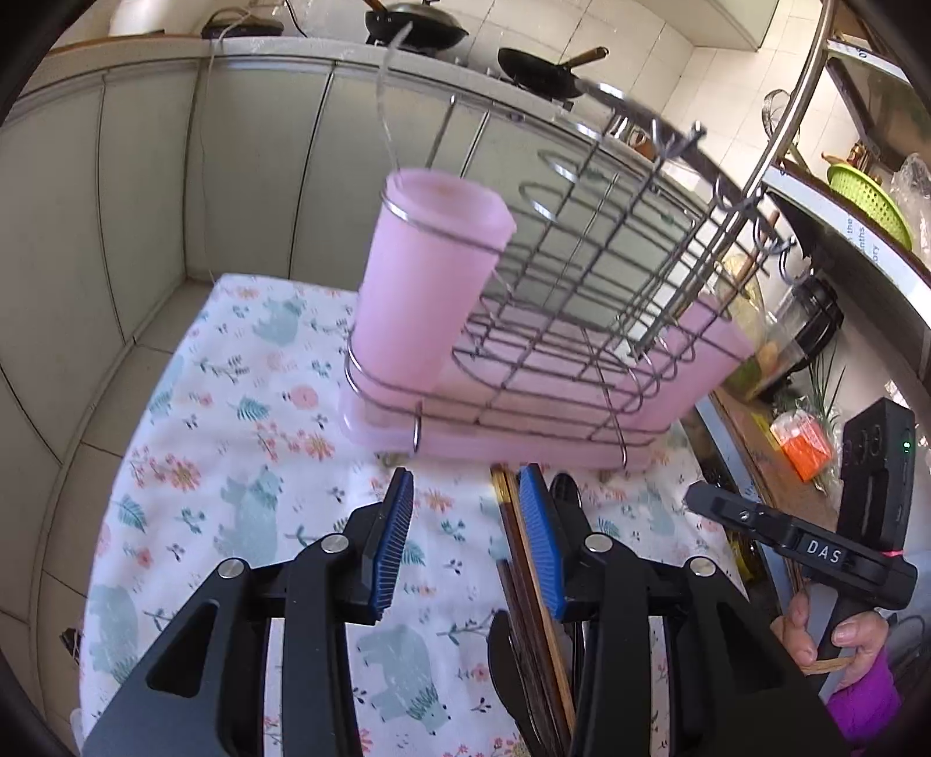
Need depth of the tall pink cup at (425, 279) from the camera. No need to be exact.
0.15 meters, roughly.
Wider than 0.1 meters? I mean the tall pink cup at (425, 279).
no
